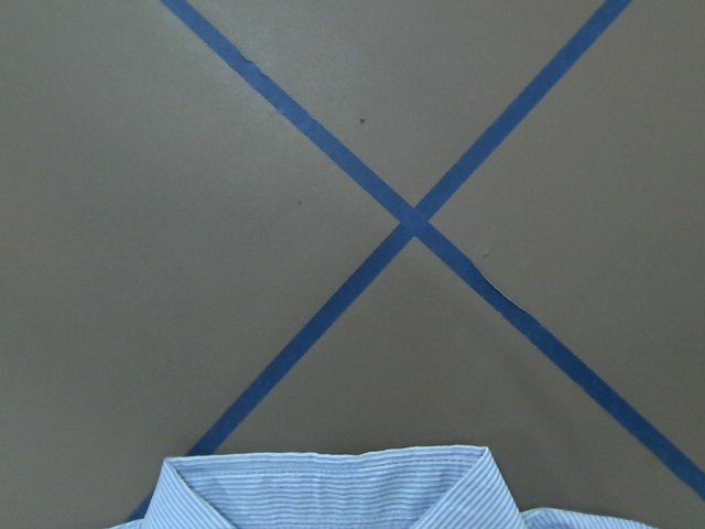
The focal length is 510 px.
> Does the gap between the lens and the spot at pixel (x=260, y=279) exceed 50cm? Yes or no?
no
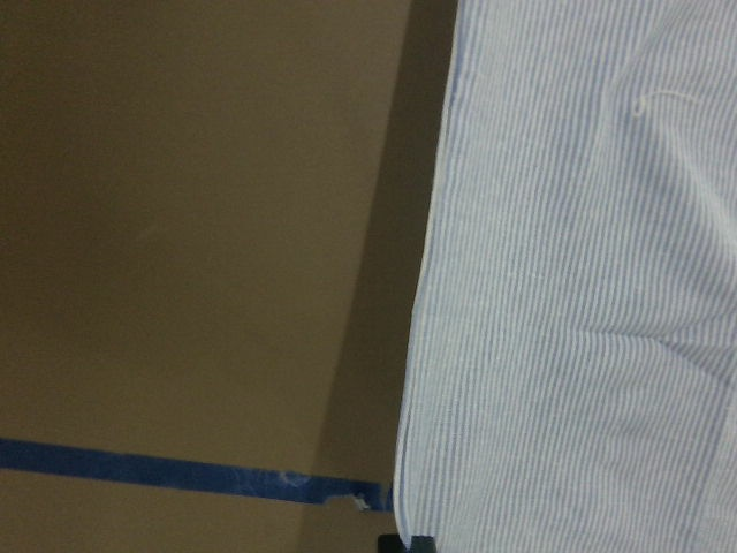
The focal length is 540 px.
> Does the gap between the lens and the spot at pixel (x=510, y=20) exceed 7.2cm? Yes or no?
yes
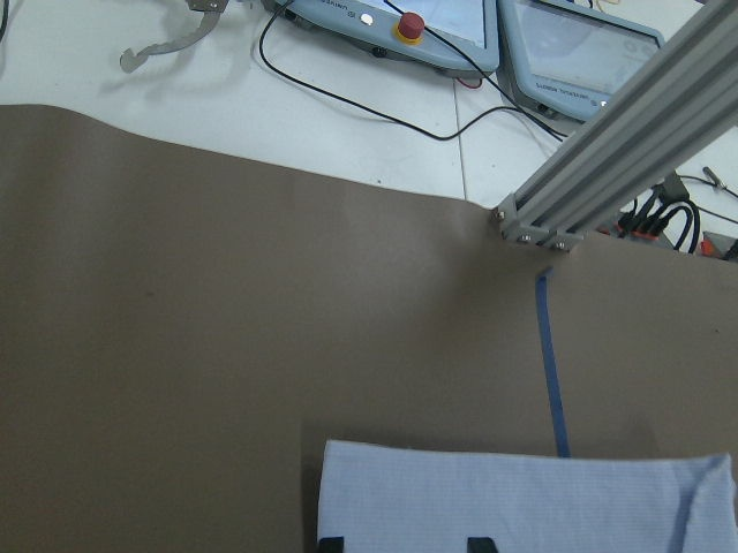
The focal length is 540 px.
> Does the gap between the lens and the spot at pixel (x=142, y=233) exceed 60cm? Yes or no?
no
